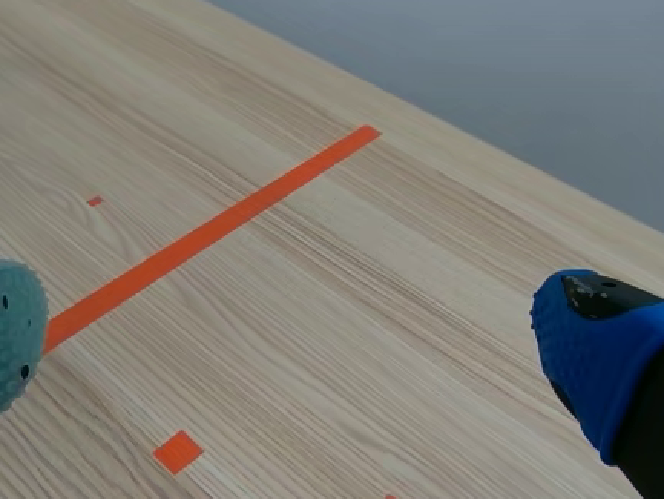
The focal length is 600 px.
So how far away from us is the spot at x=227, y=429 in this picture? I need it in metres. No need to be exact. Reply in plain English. Its depth is about 0.33 m.
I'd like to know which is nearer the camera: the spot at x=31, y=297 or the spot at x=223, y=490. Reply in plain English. Going with the spot at x=31, y=297.
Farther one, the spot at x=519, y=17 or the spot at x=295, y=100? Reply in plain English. The spot at x=519, y=17 sits farther back.
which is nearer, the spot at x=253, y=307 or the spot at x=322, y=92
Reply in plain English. The spot at x=253, y=307 is nearer.
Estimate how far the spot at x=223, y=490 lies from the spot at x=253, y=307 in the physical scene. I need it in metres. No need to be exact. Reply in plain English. About 0.12 m.
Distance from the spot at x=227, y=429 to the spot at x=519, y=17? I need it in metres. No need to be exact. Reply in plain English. roughly 0.86 m
